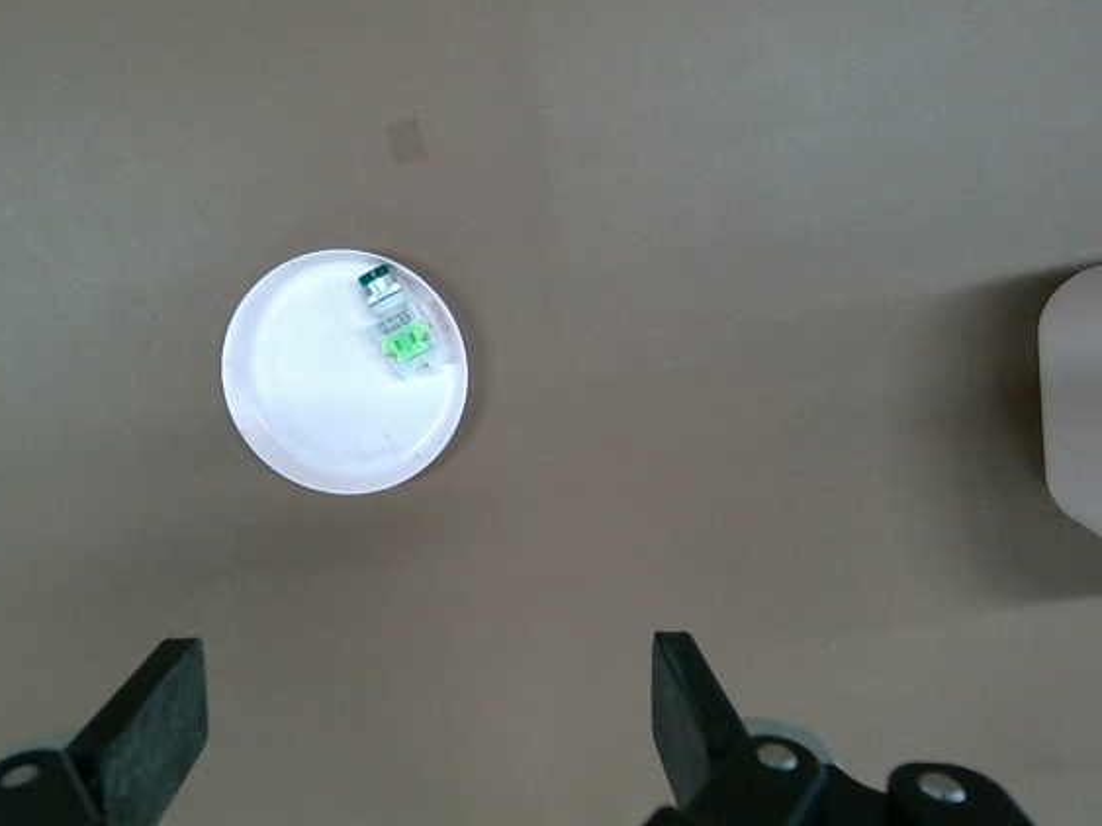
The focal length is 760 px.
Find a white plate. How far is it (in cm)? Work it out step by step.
Pixel: (321, 406)
Edges: (345, 251), (345, 494)
Size in the image = 494 - 251 = 243 px
Actual size ≈ 18.5 cm
Depth = focal length × actual size / size in the image = 760 × 18.5 / 243 = 57.9 cm
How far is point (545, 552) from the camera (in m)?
0.597
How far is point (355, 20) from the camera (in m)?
0.542
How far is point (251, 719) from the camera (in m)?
0.631
